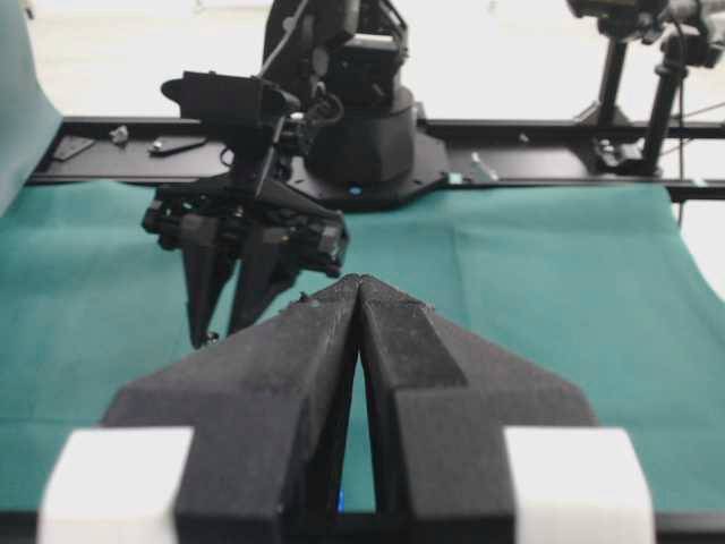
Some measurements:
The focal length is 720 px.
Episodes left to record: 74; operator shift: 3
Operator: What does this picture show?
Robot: A black gripper with white pads reaches over a table covered in green cloth, with another dark robot arm on the far side.
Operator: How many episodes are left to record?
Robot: 74 episodes
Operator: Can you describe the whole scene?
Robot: A table draped in green cloth lies below a black gripper whose two fingers meet at a point. Across the table, a dark robot arm with its own gripper is mounted at a black rail, where a few small items lie. More dark equipment stands at the upper right, against a bright background.
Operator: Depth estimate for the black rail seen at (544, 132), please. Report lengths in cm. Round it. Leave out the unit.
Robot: 84
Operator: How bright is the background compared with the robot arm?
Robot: Much brighter; it looks washed out.
